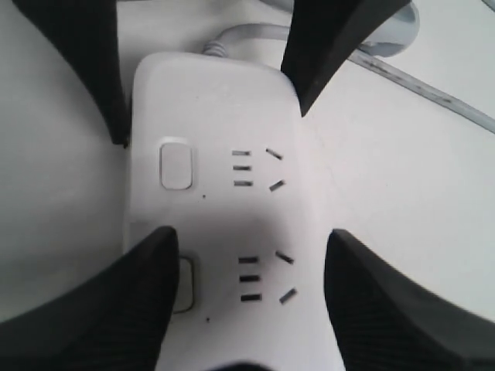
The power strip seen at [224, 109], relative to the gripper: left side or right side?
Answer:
That's left.
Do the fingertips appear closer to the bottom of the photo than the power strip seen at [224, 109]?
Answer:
Yes.
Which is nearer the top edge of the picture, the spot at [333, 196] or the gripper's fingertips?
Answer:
The spot at [333, 196] is nearer the top of the picture than the gripper's fingertips.
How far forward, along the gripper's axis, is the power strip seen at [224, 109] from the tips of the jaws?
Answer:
6cm in the pointing direction.
